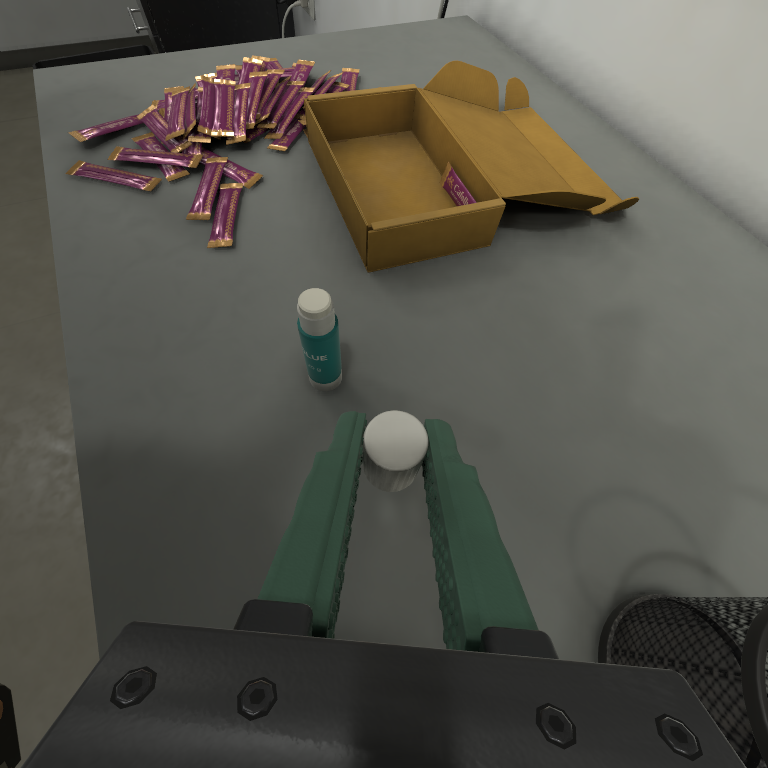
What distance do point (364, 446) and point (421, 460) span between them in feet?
0.070

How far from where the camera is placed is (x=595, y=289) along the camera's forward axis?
345 mm

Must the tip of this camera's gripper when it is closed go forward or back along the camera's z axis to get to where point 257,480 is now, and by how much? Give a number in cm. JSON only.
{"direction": "forward", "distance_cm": 7.9}

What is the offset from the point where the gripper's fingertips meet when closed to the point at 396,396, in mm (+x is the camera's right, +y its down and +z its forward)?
(5, -12, 114)

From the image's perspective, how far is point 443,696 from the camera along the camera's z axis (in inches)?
1.94

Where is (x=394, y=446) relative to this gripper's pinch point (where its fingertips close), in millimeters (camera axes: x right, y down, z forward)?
(0, 1, -27)

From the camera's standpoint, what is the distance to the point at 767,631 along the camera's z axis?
0.440 feet

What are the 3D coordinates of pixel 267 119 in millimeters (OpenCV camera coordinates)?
(-129, -294, 426)

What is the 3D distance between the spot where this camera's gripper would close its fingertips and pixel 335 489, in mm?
63

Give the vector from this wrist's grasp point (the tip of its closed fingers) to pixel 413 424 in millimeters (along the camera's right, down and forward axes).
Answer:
(7, -6, -22)

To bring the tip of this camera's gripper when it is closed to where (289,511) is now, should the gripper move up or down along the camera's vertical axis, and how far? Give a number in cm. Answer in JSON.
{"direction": "down", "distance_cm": 5.8}

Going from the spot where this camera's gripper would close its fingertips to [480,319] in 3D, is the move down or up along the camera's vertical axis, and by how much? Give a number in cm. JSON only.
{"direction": "up", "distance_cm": 7.5}

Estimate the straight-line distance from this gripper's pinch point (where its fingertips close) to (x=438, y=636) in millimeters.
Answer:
128

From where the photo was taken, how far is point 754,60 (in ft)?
1.186

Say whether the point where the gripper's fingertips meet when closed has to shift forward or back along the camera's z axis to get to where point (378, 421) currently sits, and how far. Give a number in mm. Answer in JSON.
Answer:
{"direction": "back", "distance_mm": 22}

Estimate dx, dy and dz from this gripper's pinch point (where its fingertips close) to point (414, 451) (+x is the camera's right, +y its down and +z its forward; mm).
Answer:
(7, 3, -27)

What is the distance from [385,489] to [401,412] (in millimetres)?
36

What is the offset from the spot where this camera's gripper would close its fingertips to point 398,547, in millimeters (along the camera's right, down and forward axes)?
(4, 77, 64)

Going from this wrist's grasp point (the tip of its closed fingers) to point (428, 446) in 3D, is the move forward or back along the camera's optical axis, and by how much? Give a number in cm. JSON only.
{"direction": "back", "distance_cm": 2.3}

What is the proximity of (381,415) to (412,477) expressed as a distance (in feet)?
0.094
